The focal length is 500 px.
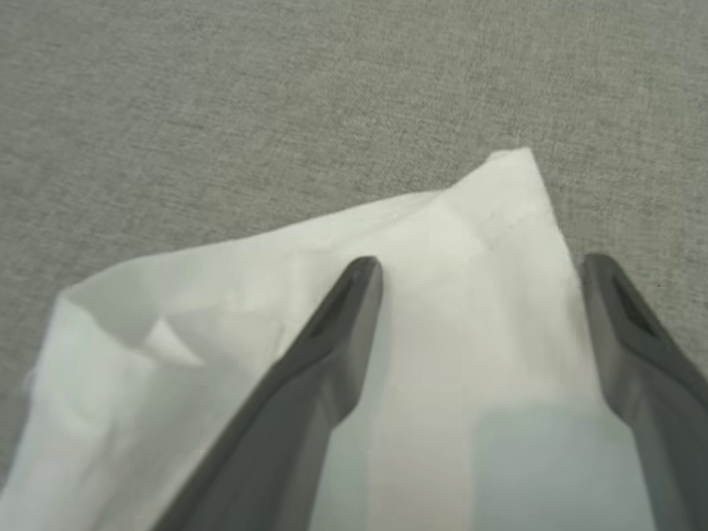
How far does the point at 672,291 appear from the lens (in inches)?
3.85

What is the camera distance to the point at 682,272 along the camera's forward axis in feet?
0.324

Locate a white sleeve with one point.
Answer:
(216,300)

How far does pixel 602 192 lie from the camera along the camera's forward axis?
107mm

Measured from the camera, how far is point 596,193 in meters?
0.107

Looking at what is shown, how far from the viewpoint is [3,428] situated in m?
0.122

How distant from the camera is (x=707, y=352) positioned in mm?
92
